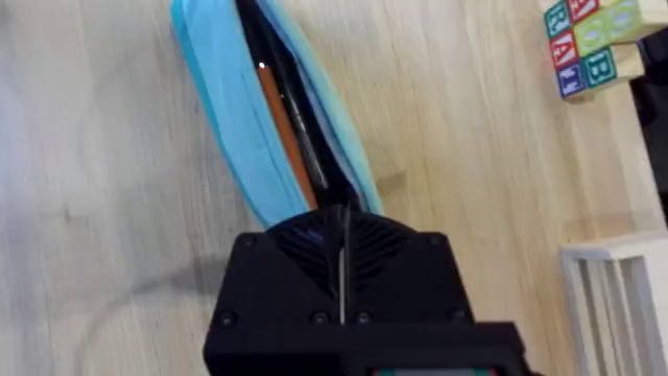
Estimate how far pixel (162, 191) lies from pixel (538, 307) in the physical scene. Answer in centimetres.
33.2 cm
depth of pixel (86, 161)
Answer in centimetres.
26.9 cm
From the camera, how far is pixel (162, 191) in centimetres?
27.9 cm
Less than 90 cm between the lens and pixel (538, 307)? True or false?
true
